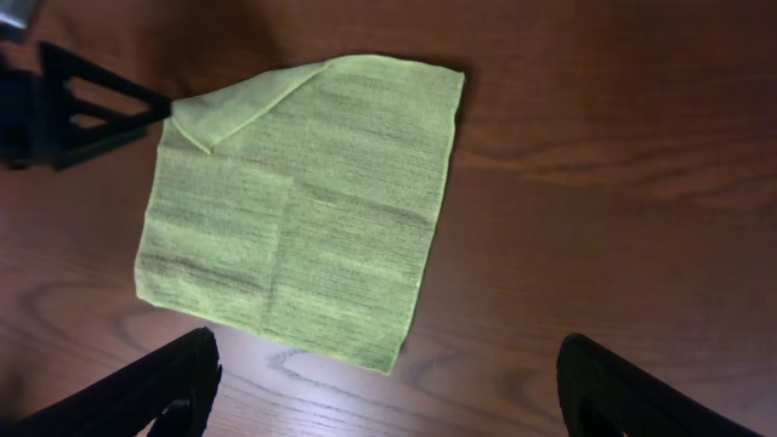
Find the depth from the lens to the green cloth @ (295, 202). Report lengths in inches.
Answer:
15.9
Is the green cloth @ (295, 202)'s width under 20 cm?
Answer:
No.
